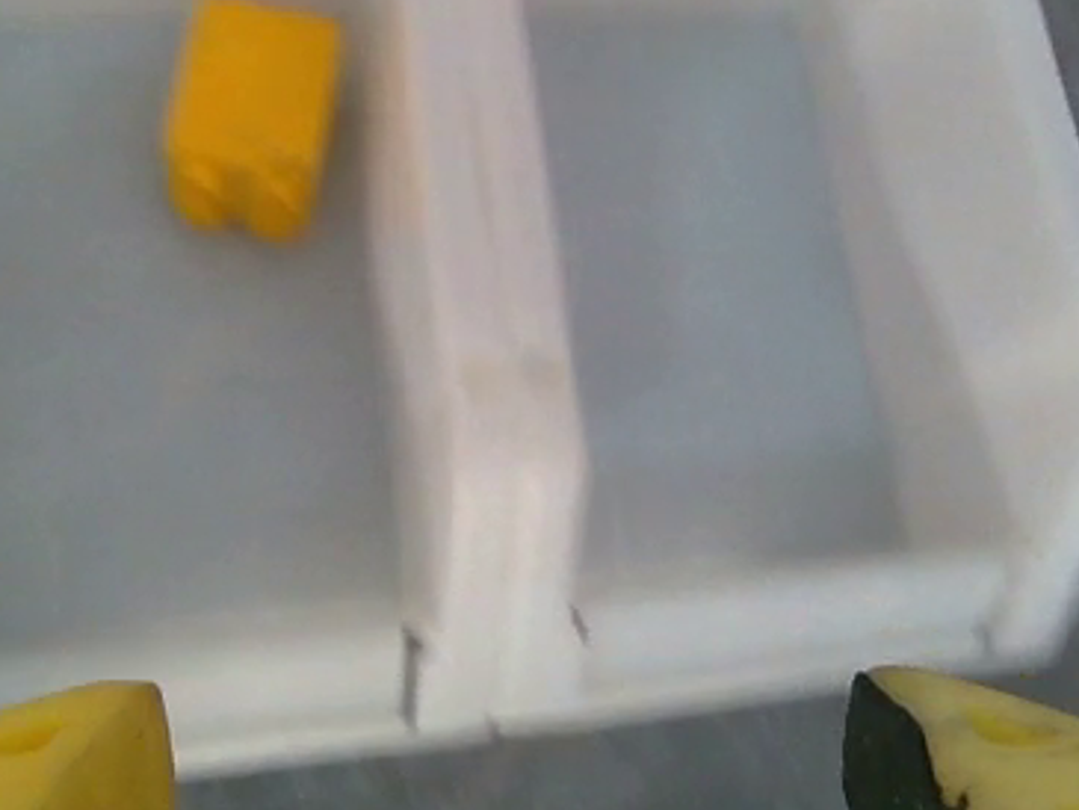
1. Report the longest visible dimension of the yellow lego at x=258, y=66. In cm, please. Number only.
4.8
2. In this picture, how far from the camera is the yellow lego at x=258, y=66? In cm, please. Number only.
24.5
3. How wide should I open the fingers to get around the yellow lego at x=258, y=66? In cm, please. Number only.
3.3
